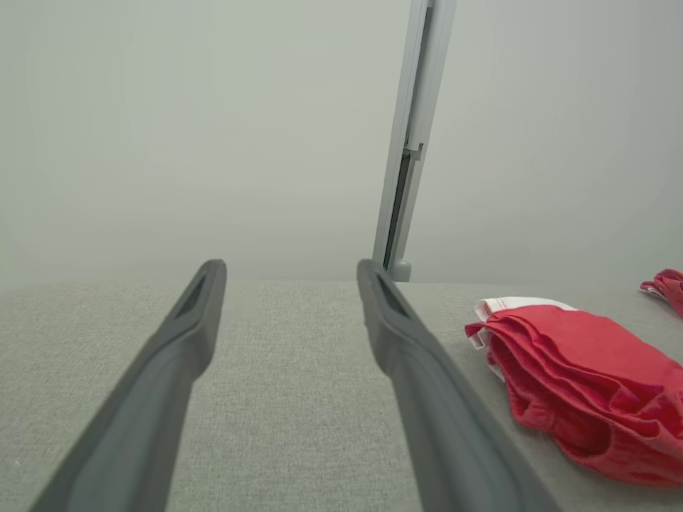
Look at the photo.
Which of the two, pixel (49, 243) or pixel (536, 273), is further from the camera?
Pixel (536, 273)

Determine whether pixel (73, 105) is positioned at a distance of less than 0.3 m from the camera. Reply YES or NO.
NO

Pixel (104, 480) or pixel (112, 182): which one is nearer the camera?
Pixel (104, 480)

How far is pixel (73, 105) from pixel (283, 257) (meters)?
Approx. 0.507 m

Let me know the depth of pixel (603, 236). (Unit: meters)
Approx. 0.918 m

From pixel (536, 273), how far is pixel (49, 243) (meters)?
Approx. 1.171 m

